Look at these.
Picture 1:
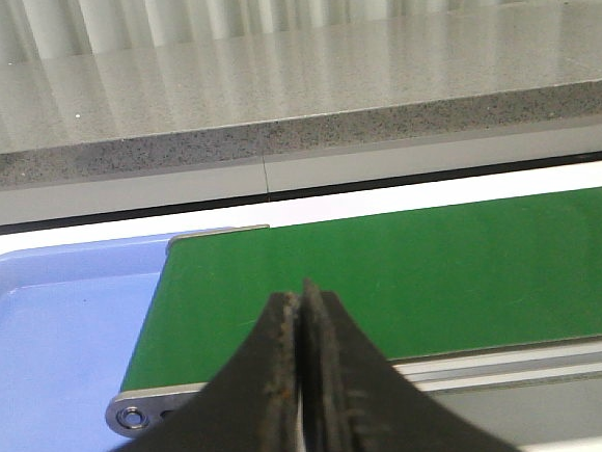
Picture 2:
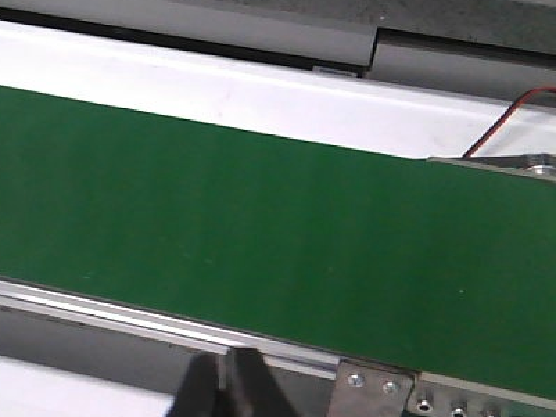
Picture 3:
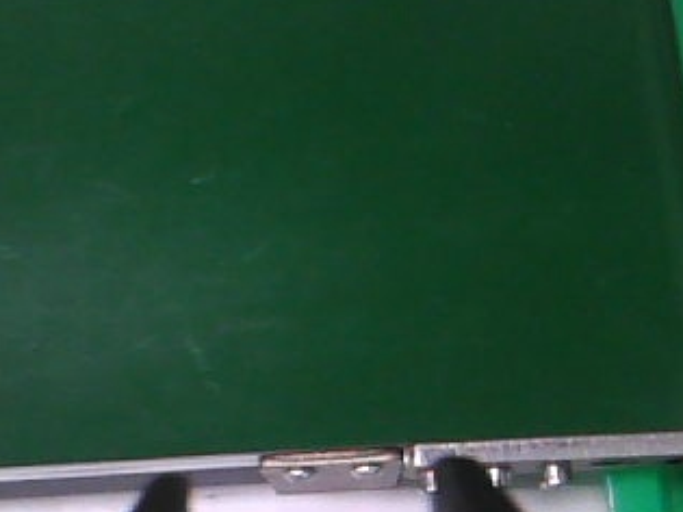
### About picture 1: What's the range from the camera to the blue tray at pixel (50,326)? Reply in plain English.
424 mm, roughly.

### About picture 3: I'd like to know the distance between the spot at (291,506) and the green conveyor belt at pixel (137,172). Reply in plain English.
Best guess: 109 mm.

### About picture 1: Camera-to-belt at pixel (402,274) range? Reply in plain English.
Approximately 317 mm.

